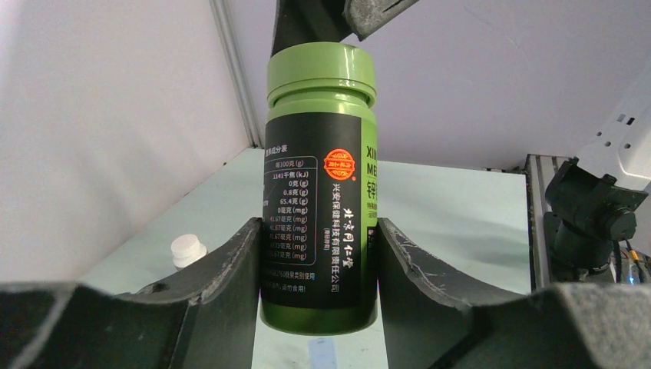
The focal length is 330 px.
**Question:** how long is the black label actually, not in the image
(in cm) Just the number.
**Answer:** 7.2

**Question:** What's farther from the viewpoint: the green cap or the small white bottle?
**Answer:** small white bottle

**Question:** How far away from the viewer does the black label sit (cm)? Just the number.
**Answer:** 12.0

**Question:** What's the grasp width for the black label (cm)? Just the number.
**Answer:** 3.9

